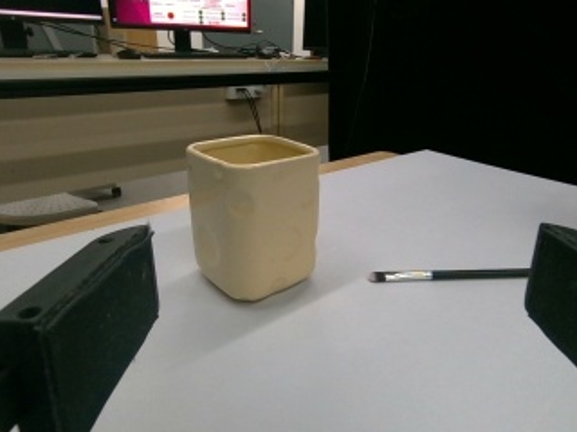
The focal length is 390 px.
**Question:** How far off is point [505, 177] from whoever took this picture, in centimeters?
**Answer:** It's 60.4 cm away.

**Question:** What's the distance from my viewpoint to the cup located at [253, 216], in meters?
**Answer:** The camera is 0.268 m from the cup located at [253, 216].

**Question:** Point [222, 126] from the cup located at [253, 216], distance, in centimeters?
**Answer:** About 146.6 cm apart.

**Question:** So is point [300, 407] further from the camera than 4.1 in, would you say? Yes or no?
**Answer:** Yes

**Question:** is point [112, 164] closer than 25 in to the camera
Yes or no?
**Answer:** No

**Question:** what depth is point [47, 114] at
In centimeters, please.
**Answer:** It's roughly 126.7 cm from the lens.

